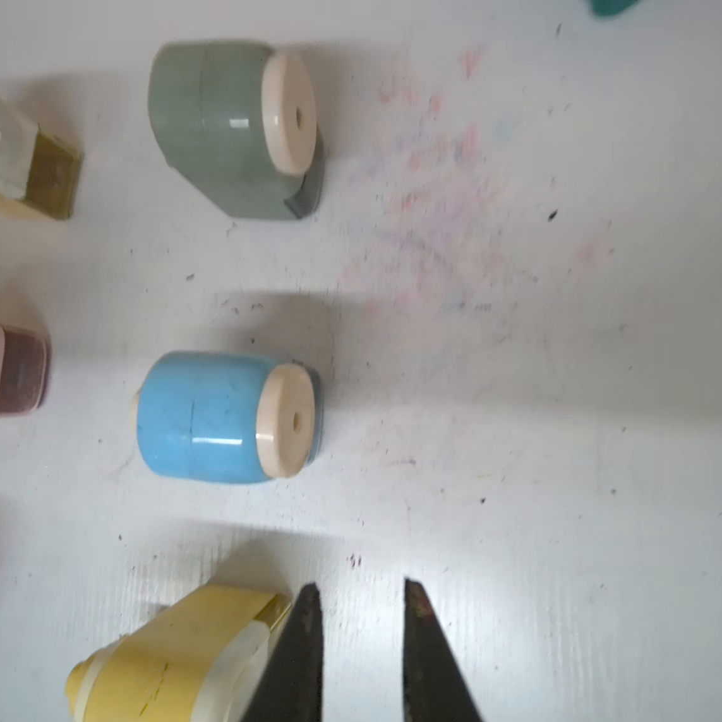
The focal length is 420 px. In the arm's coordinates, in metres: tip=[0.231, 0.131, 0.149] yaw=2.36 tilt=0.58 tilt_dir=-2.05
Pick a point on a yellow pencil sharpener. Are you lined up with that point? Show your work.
Yellow pencil sharpener: pixel (171, 670)
Where the gripper would land: (408, 496)
Error right in the image: about -0.094 m
Error up in the image: about -0.058 m
Image right, in the arm's axes = (cos(yaw), sin(yaw)) = (cos(2.36), sin(2.36)) = (-0.710, 0.704)
Image up, in the arm's axes = (-sin(yaw), cos(yaw)) = (-0.704, -0.710)
Move = error right * image right + error up * image up = -0.094 * (-0.710, 0.704) + (-0.058) * (-0.704, -0.710) = (0.108, -0.025) m
New position = tip + move = (0.231, 0.131) + (0.108, -0.025) = (0.339, 0.106) m
Distance to move = sqrt(0.108^2 + (-0.025)^2) = 0.111 m
Lined up (within 0.02 m)? 0.111 >= 0.02, so no
